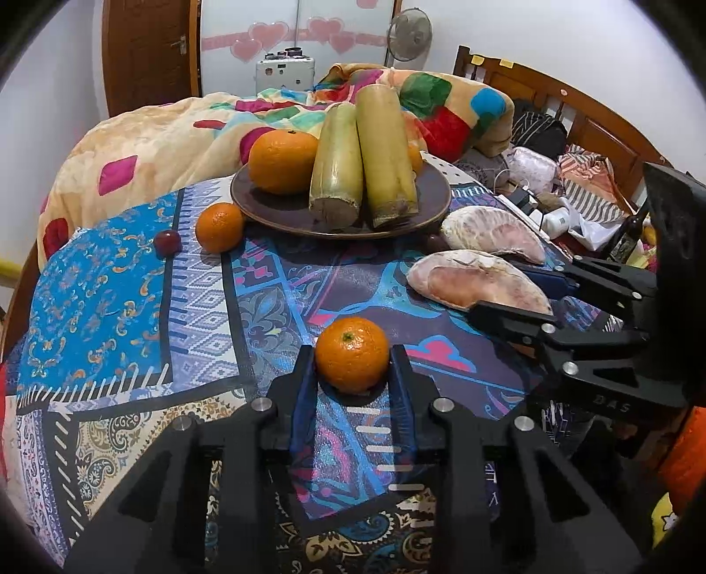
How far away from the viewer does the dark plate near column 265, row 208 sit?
20.0 centimeters.
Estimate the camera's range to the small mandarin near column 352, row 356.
10.5 centimeters.
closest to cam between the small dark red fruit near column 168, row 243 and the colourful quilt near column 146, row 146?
The small dark red fruit.
